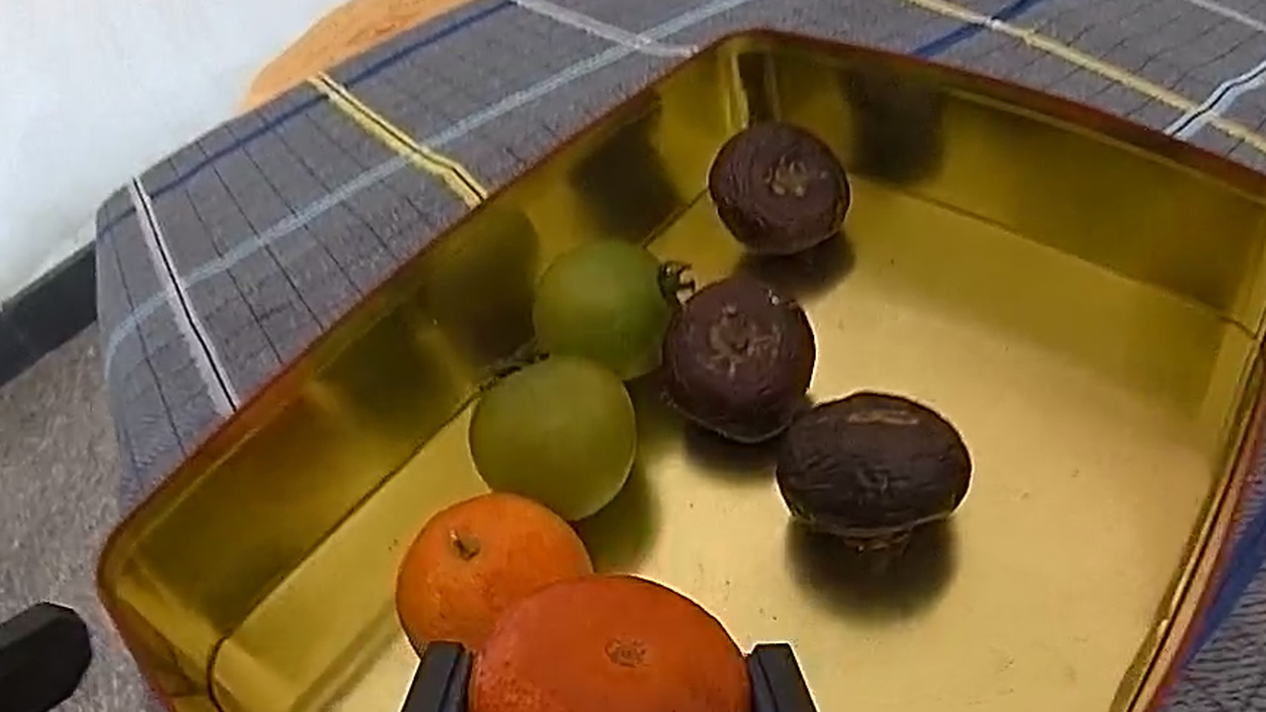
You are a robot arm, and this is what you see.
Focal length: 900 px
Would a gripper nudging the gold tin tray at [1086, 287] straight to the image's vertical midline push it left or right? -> Left.
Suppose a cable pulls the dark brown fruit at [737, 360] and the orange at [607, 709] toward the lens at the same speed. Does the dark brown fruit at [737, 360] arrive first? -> No.
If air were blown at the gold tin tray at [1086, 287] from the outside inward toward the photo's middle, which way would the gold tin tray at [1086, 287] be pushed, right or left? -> Left.
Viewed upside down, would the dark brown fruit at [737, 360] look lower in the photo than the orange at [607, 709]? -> Yes.
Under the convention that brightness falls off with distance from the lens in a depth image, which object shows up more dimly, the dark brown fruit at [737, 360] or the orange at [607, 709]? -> The dark brown fruit.
